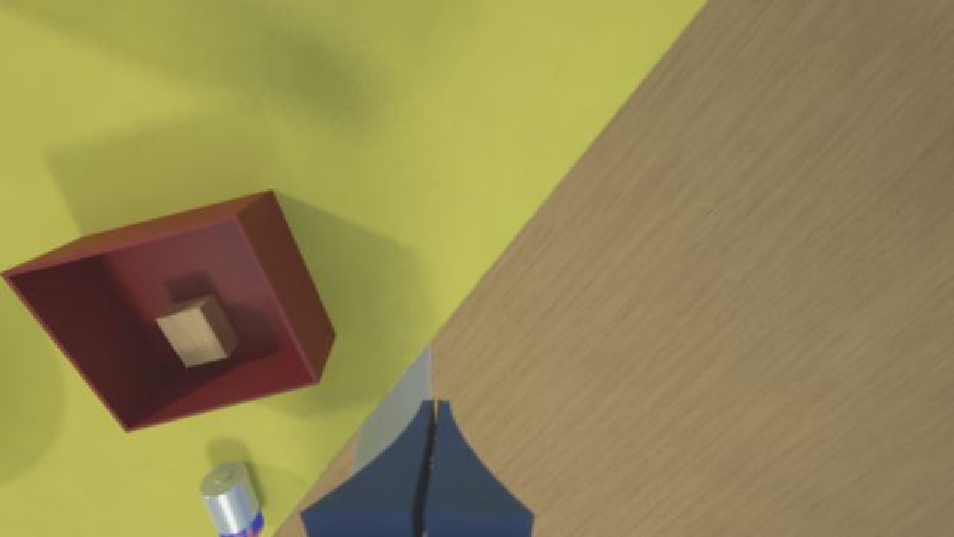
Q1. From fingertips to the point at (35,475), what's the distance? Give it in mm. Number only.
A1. 303

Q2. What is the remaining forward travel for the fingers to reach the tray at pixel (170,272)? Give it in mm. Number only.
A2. 94

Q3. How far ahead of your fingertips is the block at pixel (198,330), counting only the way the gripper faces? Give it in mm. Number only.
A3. 77

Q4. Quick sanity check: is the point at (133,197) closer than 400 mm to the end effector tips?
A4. yes

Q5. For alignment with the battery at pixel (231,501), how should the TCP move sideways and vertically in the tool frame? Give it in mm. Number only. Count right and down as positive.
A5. [-137, 147]

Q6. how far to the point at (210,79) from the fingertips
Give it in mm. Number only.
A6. 174

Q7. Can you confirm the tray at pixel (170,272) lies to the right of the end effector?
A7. no

